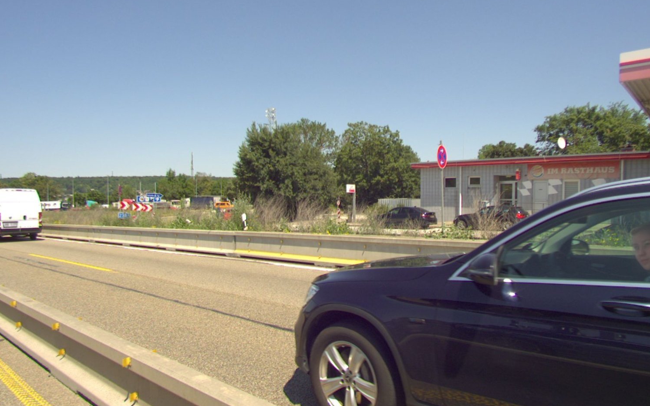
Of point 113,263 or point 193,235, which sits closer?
point 113,263

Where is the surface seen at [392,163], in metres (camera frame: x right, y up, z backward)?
(9.98, 5.67, -64.20)

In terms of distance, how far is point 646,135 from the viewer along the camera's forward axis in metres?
42.3

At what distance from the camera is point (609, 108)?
5093 cm

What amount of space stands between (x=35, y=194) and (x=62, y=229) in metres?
2.56

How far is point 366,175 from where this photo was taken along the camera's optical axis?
69.2 meters

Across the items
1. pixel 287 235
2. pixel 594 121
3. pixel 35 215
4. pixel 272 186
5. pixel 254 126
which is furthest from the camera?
pixel 594 121

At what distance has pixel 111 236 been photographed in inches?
811

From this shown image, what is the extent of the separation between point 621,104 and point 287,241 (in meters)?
53.1

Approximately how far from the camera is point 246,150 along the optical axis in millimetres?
40501

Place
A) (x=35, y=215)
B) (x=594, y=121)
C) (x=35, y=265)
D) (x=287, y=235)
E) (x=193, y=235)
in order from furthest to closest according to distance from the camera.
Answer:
(x=594, y=121)
(x=35, y=215)
(x=193, y=235)
(x=35, y=265)
(x=287, y=235)

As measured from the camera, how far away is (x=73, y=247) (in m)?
19.8

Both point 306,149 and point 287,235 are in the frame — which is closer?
point 287,235

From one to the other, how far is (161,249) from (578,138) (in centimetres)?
4646

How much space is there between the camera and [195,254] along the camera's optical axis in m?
15.4

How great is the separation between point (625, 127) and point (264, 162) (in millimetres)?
36439

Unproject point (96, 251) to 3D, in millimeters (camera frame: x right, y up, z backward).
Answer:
(-9257, -1897, -17766)

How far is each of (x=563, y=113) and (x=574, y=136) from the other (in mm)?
7727

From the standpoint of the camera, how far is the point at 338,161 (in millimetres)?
70617

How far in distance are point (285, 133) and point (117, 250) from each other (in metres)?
24.3

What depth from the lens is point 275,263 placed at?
12329mm

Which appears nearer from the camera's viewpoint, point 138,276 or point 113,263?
point 138,276

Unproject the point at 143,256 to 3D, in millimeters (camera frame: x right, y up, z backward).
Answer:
(-6285, -1805, -15197)
